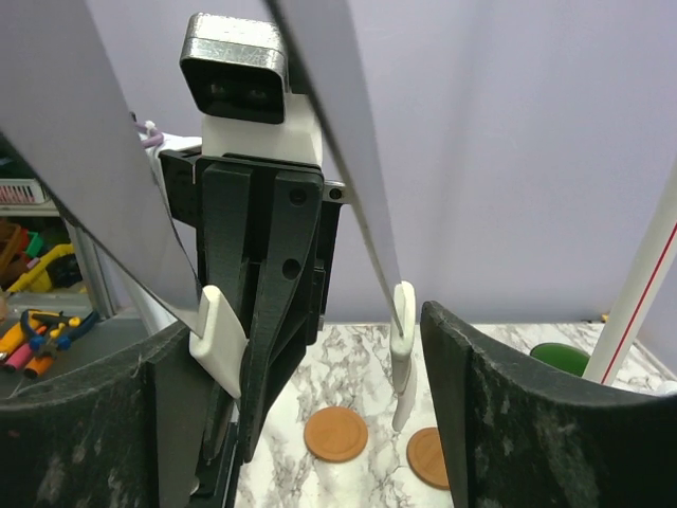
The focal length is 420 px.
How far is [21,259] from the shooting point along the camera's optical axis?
2.07 m

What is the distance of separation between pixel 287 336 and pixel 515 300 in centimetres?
76.7

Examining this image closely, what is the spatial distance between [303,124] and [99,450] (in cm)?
16.1

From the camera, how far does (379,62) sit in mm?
628

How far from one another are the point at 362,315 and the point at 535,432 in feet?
2.61

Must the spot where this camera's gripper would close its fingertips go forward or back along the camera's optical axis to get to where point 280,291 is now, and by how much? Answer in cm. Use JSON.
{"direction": "forward", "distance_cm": 3.6}

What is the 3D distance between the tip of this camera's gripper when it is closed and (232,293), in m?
0.06

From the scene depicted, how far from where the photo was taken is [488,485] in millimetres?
85

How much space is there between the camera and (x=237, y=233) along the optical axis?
0.19 metres

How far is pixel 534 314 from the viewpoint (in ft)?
2.89

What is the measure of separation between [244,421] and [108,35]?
2.158 ft

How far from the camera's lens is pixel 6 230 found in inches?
82.91

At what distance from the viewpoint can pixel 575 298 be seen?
2.854 feet

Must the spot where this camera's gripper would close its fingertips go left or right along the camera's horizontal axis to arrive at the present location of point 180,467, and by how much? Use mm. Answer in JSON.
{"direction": "left", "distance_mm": 36}

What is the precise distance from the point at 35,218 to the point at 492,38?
2.46 m

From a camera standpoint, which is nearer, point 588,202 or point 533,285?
point 588,202

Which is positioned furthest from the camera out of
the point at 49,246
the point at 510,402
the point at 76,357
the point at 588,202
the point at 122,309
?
the point at 49,246

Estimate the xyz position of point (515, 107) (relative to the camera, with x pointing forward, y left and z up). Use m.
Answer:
(0.673, -0.284, 0.245)

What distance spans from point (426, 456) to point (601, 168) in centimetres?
57.9

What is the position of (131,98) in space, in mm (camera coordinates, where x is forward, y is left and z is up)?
(644, 330, 248)

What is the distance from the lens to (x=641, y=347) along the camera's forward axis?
30.72 inches

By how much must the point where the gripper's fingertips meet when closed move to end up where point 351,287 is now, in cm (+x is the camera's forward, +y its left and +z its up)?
(67.2, -2.5, -4.0)

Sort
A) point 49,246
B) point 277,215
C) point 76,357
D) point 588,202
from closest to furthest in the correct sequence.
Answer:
point 277,215 < point 76,357 < point 588,202 < point 49,246

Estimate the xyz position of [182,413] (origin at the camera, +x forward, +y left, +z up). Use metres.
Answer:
(0.108, 0.042, -0.041)

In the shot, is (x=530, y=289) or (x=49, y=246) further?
(x=49, y=246)

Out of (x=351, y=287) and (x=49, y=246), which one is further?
(x=49, y=246)

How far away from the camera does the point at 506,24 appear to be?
61.4 cm
